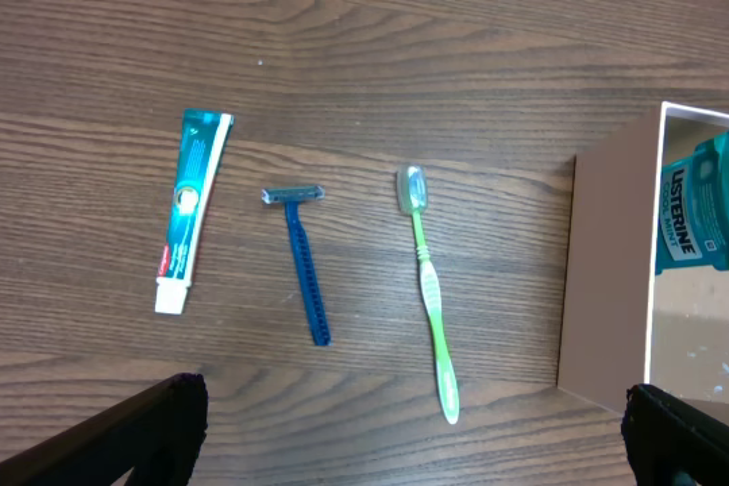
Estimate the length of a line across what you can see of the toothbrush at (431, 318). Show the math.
Real size ≈ 18.5 cm
Edge pixels: (408, 166), (448, 422)
Apparent size = √((448 - 408)² + (422 - 166)²) = 259 px
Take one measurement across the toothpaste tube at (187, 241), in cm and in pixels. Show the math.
Real size ≈ 14.2 cm
Edge pixels: (176, 314), (209, 113)
Apparent size = √((209 - 176)² + (314 - 113)²) = 204 px
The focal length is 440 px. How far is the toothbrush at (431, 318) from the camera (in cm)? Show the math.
Distance from the camera = focal length · real size / apparent size = 440 · 18.5 / 259 = 31.4 cm
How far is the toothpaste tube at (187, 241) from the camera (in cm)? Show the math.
Distance from the camera = focal length · real size / apparent size = 440 · 14.2 / 204 = 30.6 cm
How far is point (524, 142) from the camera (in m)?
0.351
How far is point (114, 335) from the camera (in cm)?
29.1
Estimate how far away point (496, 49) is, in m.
0.357
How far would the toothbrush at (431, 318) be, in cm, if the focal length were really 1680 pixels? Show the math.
Distance from the camera = focal length · real size / apparent size = 1680 · 18.5 / 259 = 120.0 cm
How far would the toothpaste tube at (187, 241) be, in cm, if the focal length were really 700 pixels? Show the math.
Distance from the camera = focal length · real size / apparent size = 700 · 14.2 / 204 = 48.7 cm
